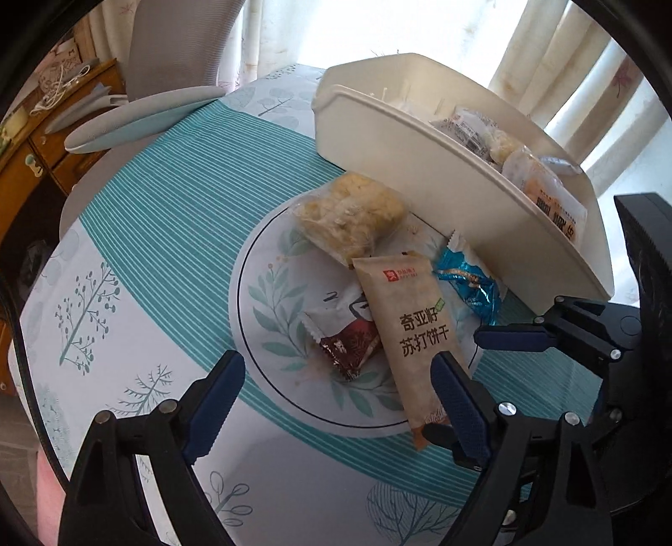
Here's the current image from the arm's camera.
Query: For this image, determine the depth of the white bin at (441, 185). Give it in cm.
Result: Roughly 17.3 cm from the viewpoint.
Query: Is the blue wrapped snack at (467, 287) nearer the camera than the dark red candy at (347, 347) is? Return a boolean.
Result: false
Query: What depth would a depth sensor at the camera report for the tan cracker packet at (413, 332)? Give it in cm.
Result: It's 15.5 cm away.
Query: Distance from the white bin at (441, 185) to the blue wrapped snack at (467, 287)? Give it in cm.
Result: About 8.0 cm.
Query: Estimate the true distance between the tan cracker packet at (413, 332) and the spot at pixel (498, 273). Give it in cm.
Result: Straight line: 11.4 cm.
